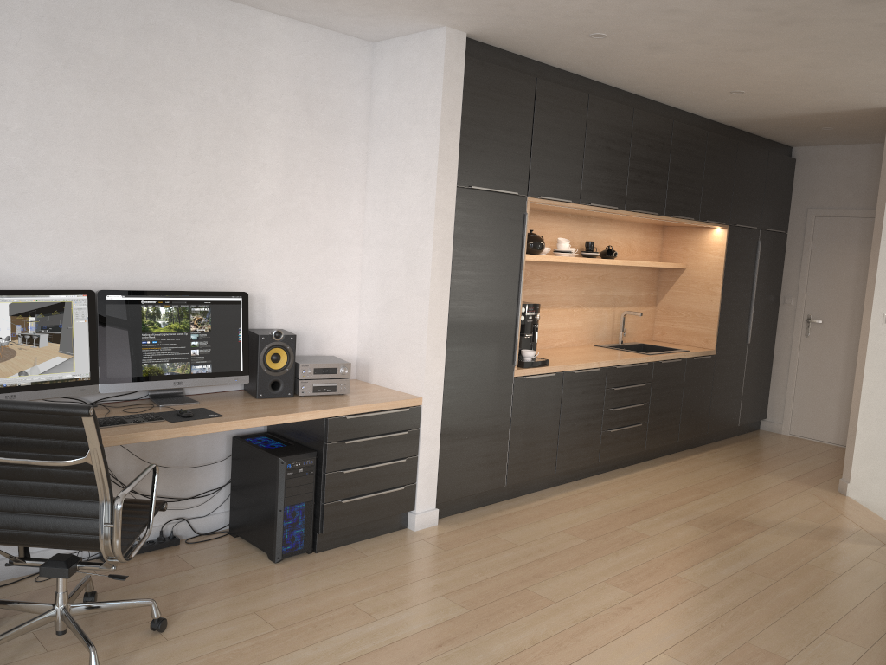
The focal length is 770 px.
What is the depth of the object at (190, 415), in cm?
344.6
